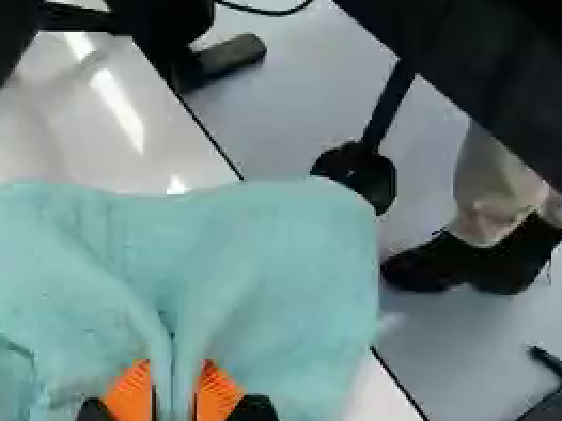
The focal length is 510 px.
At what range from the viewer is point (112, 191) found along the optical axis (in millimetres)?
250

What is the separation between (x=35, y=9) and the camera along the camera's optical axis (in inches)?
9.20

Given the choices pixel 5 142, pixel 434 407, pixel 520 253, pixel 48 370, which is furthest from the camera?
pixel 520 253

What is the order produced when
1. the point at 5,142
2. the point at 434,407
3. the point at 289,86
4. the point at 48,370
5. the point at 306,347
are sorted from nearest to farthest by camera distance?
1. the point at 48,370
2. the point at 306,347
3. the point at 5,142
4. the point at 434,407
5. the point at 289,86

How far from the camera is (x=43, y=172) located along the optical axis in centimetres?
24.9

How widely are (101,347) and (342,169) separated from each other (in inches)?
6.20

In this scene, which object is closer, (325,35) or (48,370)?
(48,370)

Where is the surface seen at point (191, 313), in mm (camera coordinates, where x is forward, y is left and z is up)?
(206, 37, -42)

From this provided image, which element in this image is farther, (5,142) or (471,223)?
(471,223)

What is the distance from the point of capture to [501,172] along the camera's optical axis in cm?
89.0

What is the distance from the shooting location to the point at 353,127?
1.403 m

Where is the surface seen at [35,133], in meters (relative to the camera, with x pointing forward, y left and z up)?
(0.263, 0.131, 0.043)

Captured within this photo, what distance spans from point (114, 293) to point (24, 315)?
3.9 cm

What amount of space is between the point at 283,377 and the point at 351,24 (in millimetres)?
1534

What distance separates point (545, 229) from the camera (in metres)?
1.152

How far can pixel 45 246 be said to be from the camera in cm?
20.8

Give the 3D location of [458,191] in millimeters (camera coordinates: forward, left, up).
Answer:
(1002, -302, 27)

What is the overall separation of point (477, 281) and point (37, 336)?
109.3 cm

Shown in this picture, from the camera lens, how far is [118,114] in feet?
0.917

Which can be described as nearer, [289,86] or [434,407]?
[434,407]

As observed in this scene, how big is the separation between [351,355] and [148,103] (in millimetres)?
173

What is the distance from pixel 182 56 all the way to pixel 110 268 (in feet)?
4.109

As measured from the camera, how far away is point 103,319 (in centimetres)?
20.0
